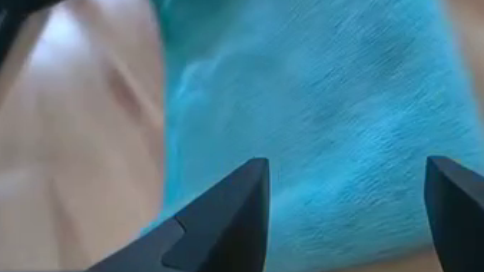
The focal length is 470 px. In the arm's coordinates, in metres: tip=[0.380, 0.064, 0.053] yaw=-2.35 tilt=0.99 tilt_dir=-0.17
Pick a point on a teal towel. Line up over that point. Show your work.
Teal towel: at (315, 66)
Spot straight below the gripper: (459, 208)
Error right in the picture ≈ -0.056 m
Error up in the picture ≈ 0.067 m
Picture right, in the arm's axes = (cos(yaw), sin(yaw)) = (cos(-2.35), sin(-2.35)) = (-0.703, -0.711)
Picture up, in the arm's axes = (-sin(yaw), cos(yaw)) = (0.711, -0.703)
Move = error right · picture right + error up · picture up = -0.056 · (-0.703, -0.711) + 0.067 · (0.711, -0.703) = (0.087, -0.007) m
Goal = tip + move = (0.380, 0.064) + (0.087, -0.007) = (0.467, 0.057) m
Length of the move = √(0.087² + (-0.007)²) = 0.087 m
Lined up already (within 0.02 m)? 0.087 ≥ 0.02, so no
